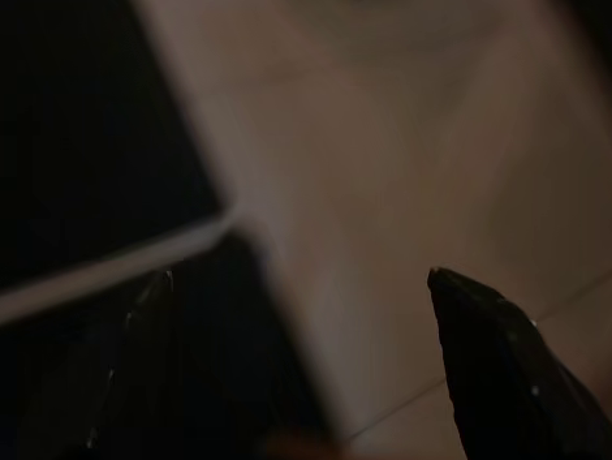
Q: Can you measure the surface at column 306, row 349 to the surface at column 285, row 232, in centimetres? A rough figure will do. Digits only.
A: 18
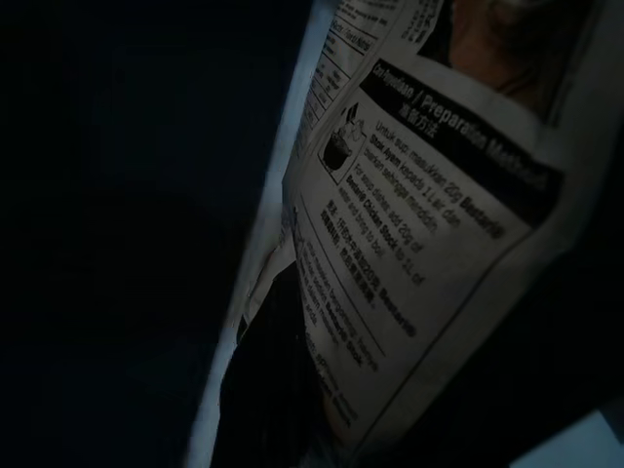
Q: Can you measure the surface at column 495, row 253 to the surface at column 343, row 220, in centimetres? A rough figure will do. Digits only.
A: 3
